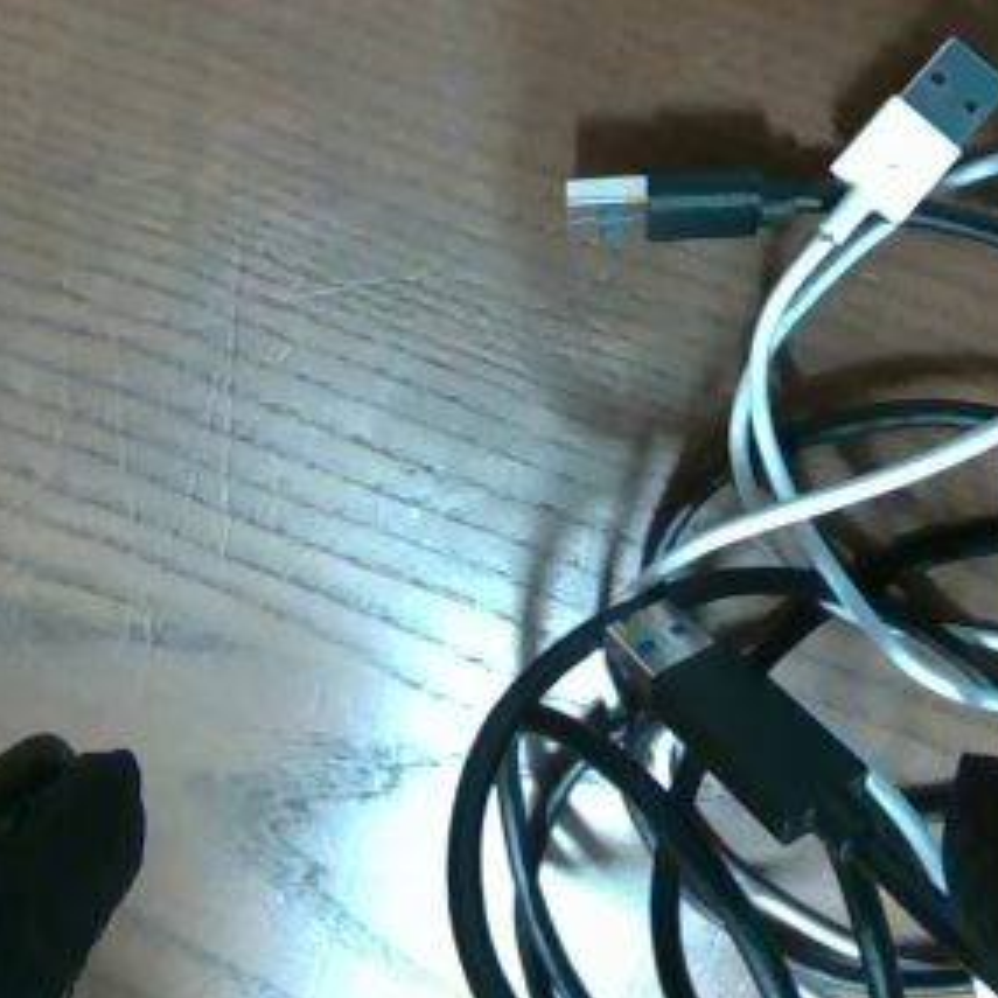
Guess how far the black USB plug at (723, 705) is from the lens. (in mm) ~150 mm
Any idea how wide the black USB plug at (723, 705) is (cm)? ~1.5 cm
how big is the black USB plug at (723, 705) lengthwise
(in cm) ~3.8 cm
